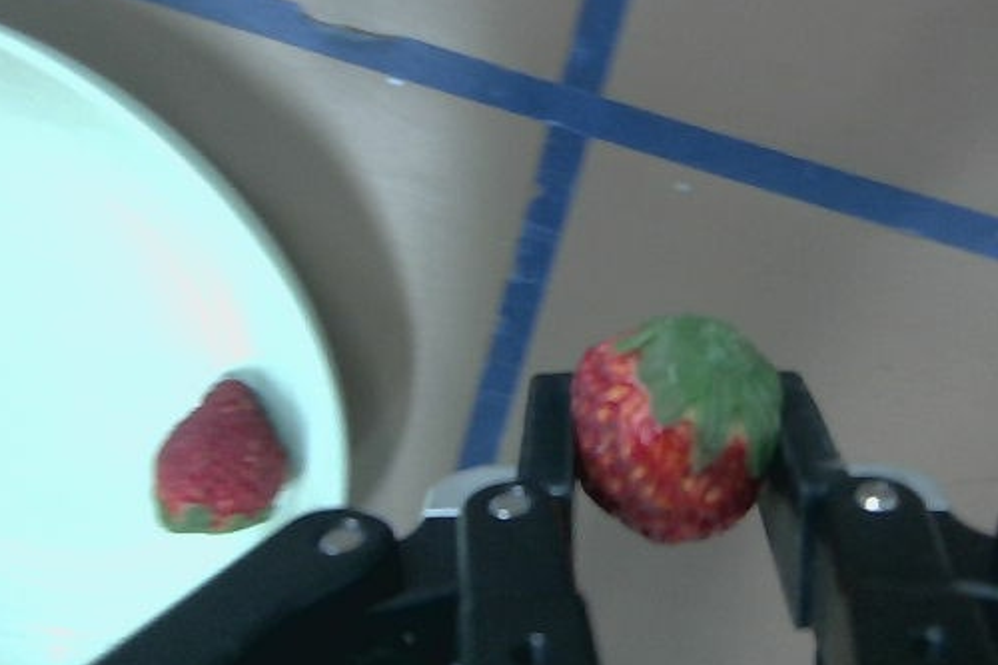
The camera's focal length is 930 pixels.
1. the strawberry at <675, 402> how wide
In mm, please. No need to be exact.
29 mm.
